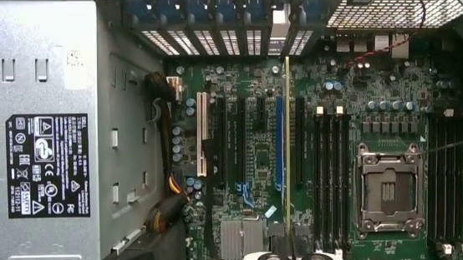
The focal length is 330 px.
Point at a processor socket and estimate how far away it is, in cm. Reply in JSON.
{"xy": [389, 178], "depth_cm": 35.0}
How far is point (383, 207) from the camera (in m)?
0.350
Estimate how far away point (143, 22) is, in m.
0.238
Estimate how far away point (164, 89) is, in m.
0.282
